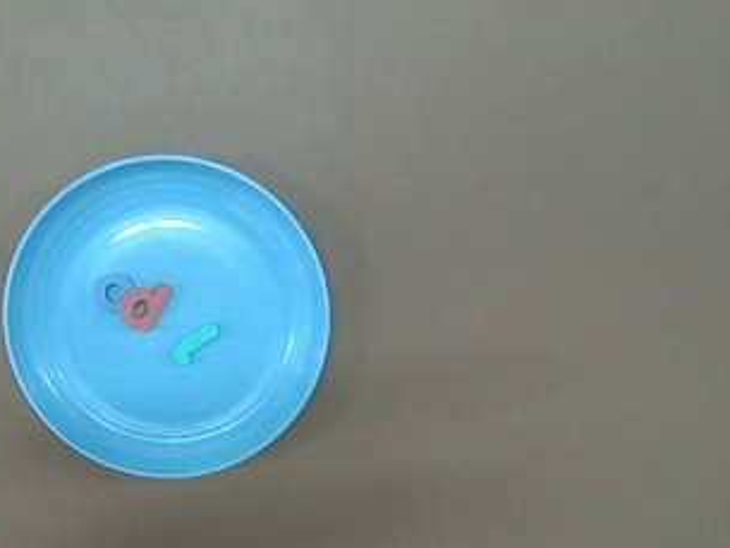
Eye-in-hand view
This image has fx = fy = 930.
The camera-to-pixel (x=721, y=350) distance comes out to 25 in.
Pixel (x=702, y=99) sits 24 in from the camera.
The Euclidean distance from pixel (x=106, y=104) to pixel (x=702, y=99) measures 14 in.
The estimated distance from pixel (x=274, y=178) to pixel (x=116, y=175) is 4 in.
